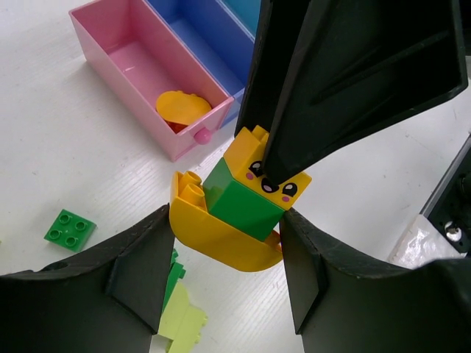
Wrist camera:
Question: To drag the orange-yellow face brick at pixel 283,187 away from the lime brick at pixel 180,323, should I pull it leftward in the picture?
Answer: no

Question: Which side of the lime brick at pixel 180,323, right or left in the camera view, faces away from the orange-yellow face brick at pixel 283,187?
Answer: left

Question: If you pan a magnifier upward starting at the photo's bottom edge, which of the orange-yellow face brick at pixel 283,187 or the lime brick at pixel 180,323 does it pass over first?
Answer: the lime brick

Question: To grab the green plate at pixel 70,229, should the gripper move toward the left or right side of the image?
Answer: left

